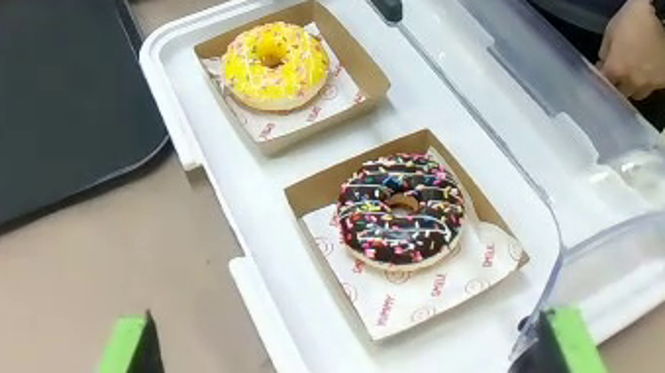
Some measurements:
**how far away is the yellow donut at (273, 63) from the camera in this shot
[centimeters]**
Approximately 64.2 centimeters.

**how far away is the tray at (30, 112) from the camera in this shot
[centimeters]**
Approximately 68.9 centimeters.

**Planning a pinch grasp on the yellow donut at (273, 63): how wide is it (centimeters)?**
About 9.3 centimeters, judging by the image.

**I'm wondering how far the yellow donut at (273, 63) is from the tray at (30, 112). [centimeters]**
I'd say 25.8 centimeters.

